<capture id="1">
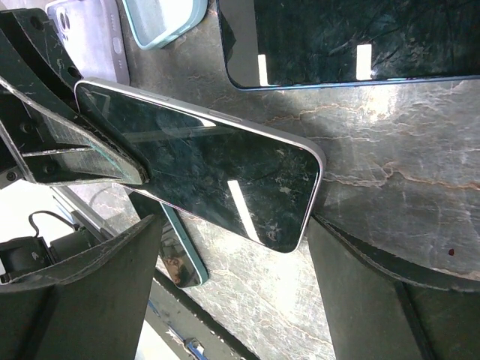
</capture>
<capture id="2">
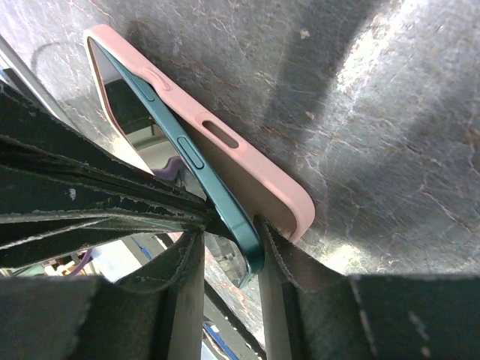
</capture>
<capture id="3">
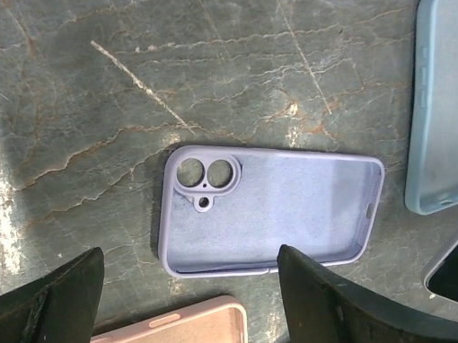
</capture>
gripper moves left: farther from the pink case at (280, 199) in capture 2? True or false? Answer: True
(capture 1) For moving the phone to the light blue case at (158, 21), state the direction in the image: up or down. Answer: Up
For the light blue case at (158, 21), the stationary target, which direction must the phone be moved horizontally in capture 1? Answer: Left
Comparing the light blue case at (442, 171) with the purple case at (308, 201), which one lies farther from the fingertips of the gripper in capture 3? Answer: The light blue case
